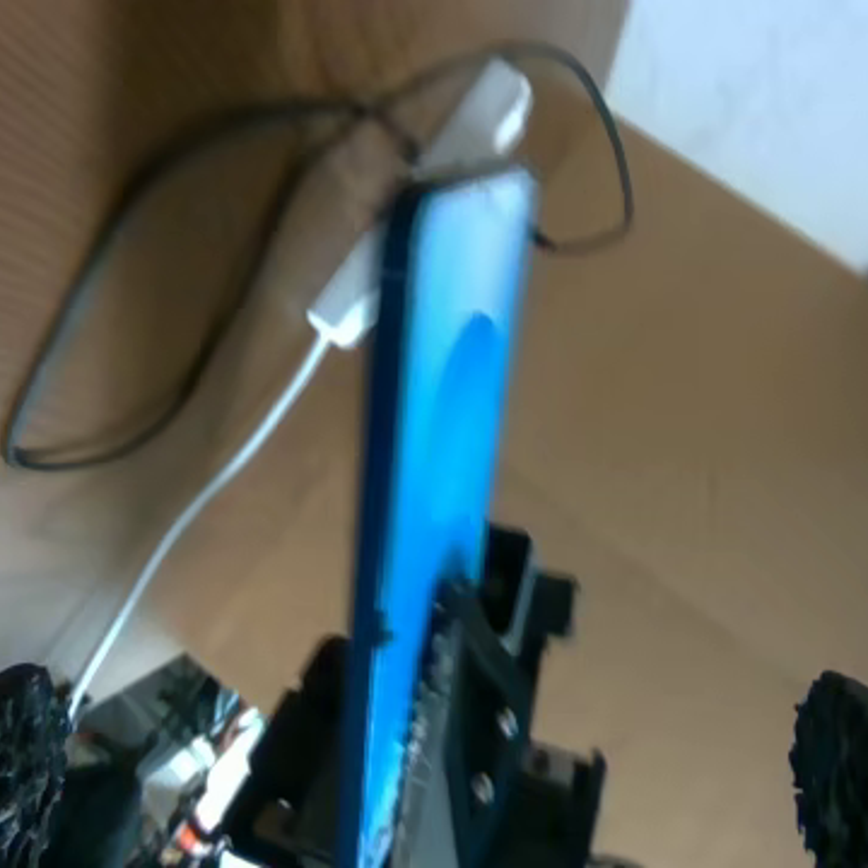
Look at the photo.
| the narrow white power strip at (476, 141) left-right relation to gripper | right |
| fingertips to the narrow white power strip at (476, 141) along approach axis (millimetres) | 446 |
